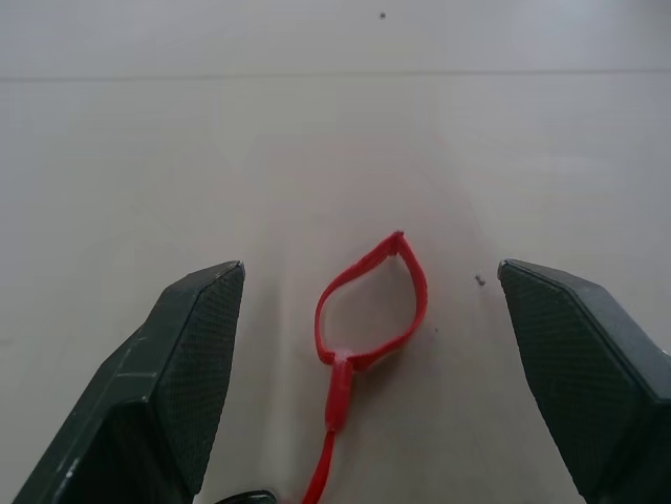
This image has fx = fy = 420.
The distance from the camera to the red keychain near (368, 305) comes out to 11.9cm.
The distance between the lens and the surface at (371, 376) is 10.6cm.
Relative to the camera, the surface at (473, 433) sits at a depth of 9.3cm.
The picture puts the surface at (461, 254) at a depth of 12.5cm.
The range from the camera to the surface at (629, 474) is 6.1cm.
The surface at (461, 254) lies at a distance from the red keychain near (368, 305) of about 3.3cm.
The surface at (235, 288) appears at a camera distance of 10.2cm.
